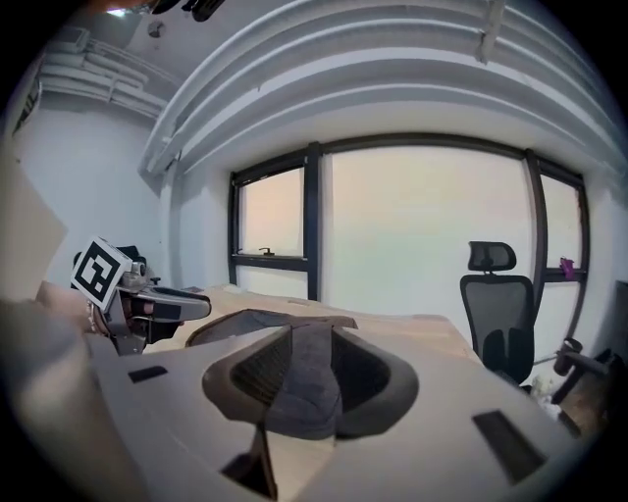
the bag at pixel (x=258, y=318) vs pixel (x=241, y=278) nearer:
the bag at pixel (x=258, y=318)
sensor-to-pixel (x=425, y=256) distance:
75 cm
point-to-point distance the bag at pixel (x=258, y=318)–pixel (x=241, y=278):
106 cm
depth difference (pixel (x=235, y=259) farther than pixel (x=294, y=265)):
27 cm
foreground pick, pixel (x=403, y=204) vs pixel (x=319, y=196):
pixel (x=403, y=204)
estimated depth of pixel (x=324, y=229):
102 cm
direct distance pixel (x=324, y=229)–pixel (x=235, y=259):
92 cm
